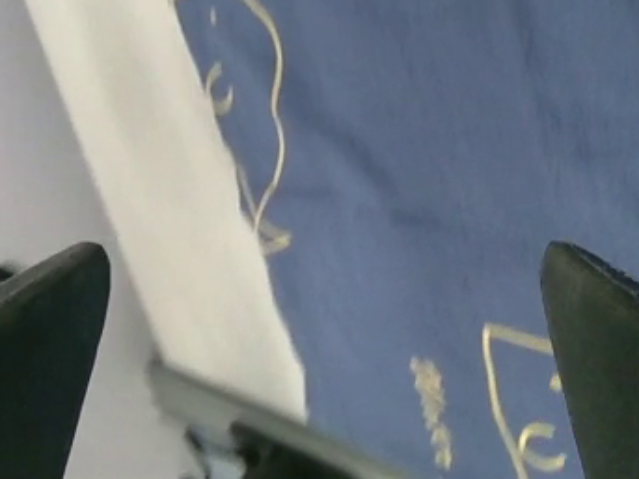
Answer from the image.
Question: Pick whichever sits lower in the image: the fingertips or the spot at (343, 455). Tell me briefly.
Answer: The spot at (343, 455) is lower in the image.

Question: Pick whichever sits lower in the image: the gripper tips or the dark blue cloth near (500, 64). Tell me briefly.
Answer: In the image, the gripper tips appear lower than the dark blue cloth near (500, 64).

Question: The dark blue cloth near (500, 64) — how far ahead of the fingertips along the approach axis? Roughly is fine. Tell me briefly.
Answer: Close to 18 cm.

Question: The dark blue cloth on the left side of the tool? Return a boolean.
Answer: false

